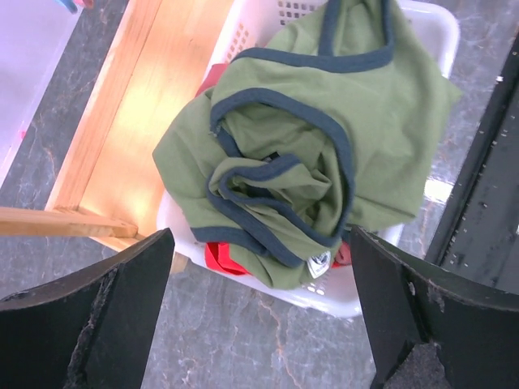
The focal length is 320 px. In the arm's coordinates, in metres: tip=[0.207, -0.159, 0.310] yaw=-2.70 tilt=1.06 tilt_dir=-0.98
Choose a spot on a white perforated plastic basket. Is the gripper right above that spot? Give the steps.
White perforated plastic basket: at (253, 20)
Where the gripper would land: (306, 241)
Offset right in the image: about -0.070 m
Offset up in the image: about 0.289 m
Image right, in the arm's axes = (cos(yaw), sin(yaw)) = (cos(-2.70), sin(-2.70)) = (-0.904, -0.427)
Image up, in the arm's axes = (-sin(yaw), cos(yaw)) = (0.427, -0.904)
Move = offset right * image right + offset up * image up = -0.070 * (-0.904, -0.427) + 0.289 * (0.427, -0.904) = (0.187, -0.231) m
Target = tip + move = (0.207, -0.159) + (0.187, -0.231) = (0.394, -0.390) m
Length of the move = sqrt(0.187^2 + (-0.231)^2) = 0.297 m
Lined up (within 0.02 m)? 0.297 >= 0.02, so no
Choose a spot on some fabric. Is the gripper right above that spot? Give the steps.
Fabric: at (316, 133)
Where the gripper would land: (306, 241)
Offset right in the image: about 0.015 m
Offset up in the image: about 0.093 m
Image right, in the arm's axes = (cos(yaw), sin(yaw)) = (cos(-2.70), sin(-2.70)) = (-0.904, -0.427)
Image up, in the arm's axes = (-sin(yaw), cos(yaw)) = (0.427, -0.904)
Move = offset right * image right + offset up * image up = 0.015 * (-0.904, -0.427) + 0.093 * (0.427, -0.904) = (0.026, -0.090) m
Target = tip + move = (0.207, -0.159) + (0.026, -0.090) = (0.233, -0.249) m
Length of the move = sqrt(0.026^2 + (-0.090)^2) = 0.094 m
Lined up (within 0.02 m)? 0.094 >= 0.02, so no
